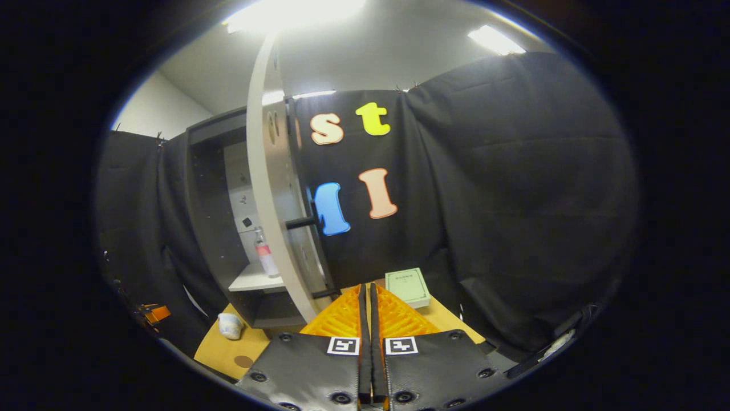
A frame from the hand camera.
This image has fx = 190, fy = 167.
Looking through the camera, the spot at pixel (375, 204) is about 103 cm away.
As far as I can tell, the spot at pixel (404, 186) is 107 cm from the camera.
The spot at pixel (252, 169) sits 10 cm from the camera.
Measured from the camera, the spot at pixel (340, 266) is 98 cm away.
In this image, the depth of the spot at pixel (516, 185) is roughly 61 cm.
The distance of the spot at pixel (404, 186) from the spot at pixel (375, 204) is about 22 cm.
In this image, the depth of the spot at pixel (459, 305) is roughly 90 cm.
From the lens, the spot at pixel (417, 249) is about 107 cm away.
